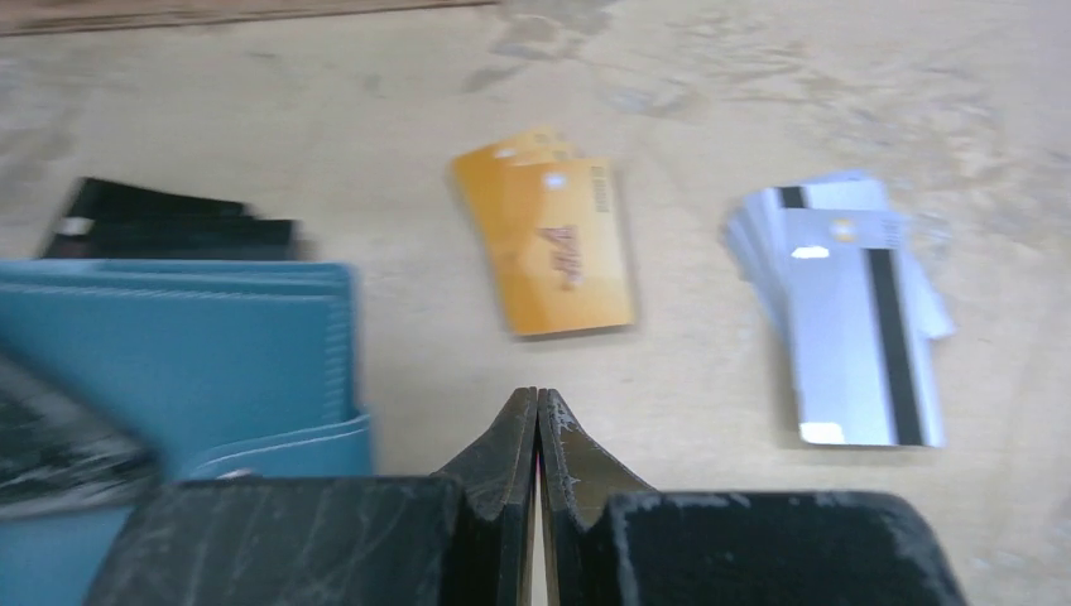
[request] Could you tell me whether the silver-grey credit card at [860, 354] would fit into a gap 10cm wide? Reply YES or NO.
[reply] YES
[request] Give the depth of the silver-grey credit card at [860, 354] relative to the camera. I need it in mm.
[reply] 229
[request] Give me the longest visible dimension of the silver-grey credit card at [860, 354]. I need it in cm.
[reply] 10.4
